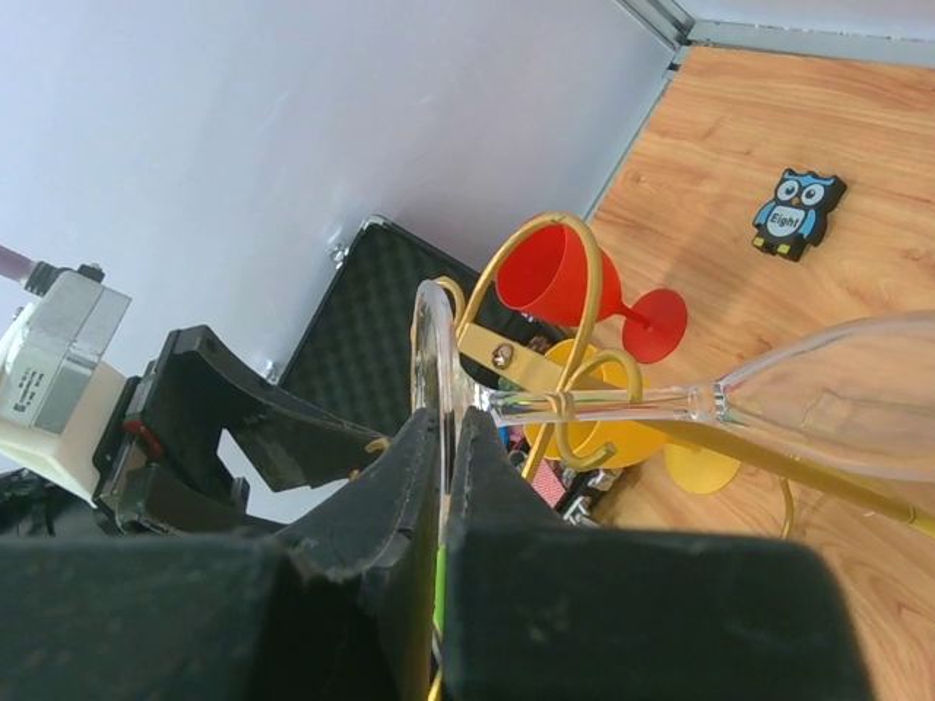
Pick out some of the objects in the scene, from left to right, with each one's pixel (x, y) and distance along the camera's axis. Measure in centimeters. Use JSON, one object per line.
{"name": "black foam-lined case", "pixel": [351, 361], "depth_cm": 74.5}
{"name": "red plastic goblet", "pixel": [545, 276], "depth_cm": 53.9}
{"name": "owl toy", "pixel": [795, 219], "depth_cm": 49.7}

